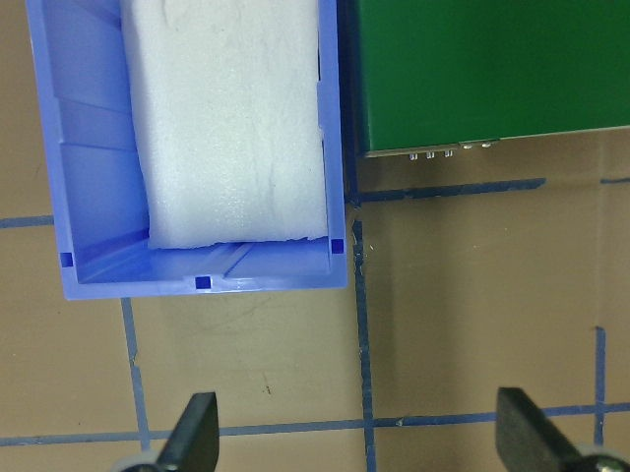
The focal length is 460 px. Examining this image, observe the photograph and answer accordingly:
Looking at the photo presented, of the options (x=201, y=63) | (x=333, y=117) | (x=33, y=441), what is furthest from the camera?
(x=33, y=441)

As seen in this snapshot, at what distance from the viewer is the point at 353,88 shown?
1.254 feet

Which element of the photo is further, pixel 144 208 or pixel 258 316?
pixel 258 316

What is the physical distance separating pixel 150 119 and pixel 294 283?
0.209 metres

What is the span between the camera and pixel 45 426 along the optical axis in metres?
0.493

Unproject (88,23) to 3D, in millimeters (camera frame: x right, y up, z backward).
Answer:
(-179, 168, -355)

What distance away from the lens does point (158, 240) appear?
1.382 feet

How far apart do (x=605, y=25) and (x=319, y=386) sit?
1.345ft

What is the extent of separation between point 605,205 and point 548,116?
0.475 feet

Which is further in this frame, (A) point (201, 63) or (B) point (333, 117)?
(A) point (201, 63)

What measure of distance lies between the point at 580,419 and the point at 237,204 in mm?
418

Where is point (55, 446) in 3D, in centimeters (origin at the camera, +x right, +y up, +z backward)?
(-28.6, -22.9, -49.7)

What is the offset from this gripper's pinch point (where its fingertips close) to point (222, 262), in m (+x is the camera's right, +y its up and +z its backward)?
(-0.089, 0.038, -0.211)

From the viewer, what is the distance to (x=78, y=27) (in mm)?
342

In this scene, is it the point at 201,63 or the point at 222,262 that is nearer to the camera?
the point at 222,262

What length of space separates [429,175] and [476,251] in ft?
0.293

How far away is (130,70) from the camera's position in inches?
15.76

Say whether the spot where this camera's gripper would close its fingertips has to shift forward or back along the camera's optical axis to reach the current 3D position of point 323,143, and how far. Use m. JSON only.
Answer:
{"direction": "forward", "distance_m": 0.150}

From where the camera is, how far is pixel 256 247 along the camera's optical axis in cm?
41.5

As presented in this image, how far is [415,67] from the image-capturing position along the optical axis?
357 millimetres

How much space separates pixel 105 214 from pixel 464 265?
13.04 inches

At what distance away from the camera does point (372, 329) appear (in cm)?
46.8

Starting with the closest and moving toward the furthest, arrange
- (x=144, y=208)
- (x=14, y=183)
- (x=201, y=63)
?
(x=201, y=63) < (x=144, y=208) < (x=14, y=183)

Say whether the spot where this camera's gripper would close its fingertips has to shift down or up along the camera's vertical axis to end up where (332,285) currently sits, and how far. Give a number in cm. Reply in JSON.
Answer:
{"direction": "up", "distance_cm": 2.4}

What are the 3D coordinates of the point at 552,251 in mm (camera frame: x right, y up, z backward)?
(233, -13, -451)

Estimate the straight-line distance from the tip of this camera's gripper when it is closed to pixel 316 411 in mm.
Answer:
347

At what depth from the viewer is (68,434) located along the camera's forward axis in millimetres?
494
